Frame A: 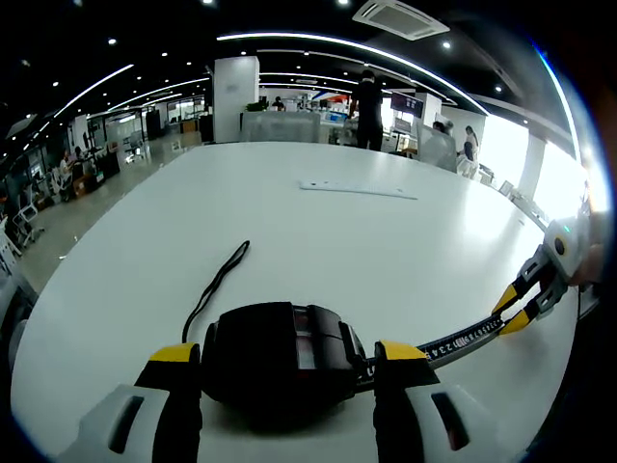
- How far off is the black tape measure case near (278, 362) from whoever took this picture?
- 0.2 ft.
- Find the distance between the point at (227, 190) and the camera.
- Roughly 1.2 ft from the viewpoint.
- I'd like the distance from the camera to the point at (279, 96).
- It's 16.3 ft away.
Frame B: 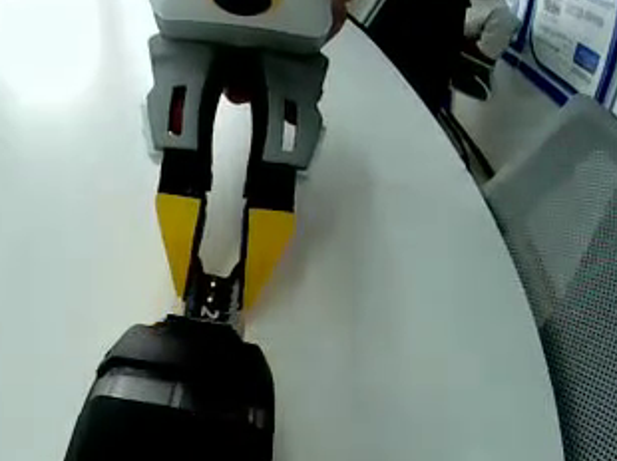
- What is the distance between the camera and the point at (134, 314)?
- That's 0.6 ft.
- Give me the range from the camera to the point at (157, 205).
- Approximately 0.6 ft.
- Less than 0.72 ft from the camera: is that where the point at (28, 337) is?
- Yes
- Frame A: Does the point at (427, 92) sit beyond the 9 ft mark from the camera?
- Yes
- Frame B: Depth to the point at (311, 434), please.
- It's about 0.5 ft away.
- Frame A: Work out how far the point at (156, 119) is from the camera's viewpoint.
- Close to 13.1 ft.
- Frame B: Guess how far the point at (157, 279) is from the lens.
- Somewhere near 0.7 ft.
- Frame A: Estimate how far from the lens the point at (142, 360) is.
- That's 0.4 ft.
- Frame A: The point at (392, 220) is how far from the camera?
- 1.1 ft or so.
